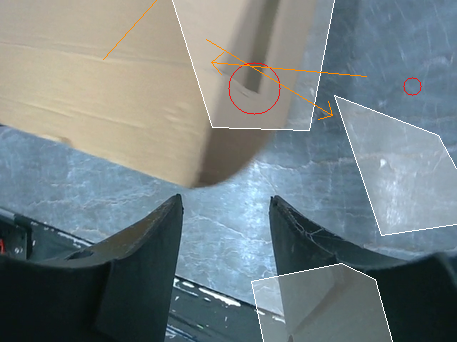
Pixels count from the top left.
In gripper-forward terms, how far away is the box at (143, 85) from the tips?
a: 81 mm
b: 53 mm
b: 53 mm
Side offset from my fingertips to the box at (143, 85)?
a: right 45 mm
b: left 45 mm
b: left 45 mm
